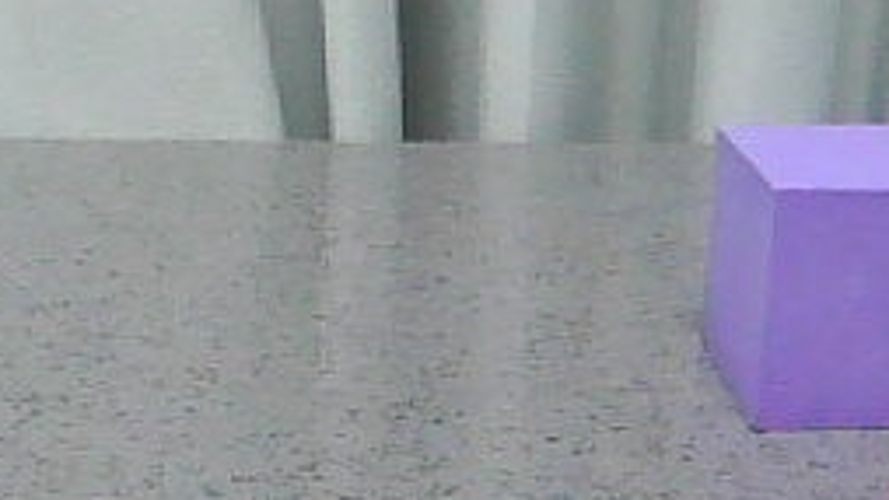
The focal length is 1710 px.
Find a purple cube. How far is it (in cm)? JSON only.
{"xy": [866, 274], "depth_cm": 39.3}
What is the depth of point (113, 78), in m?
0.64
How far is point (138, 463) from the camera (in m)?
0.38
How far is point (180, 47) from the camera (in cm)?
64.1
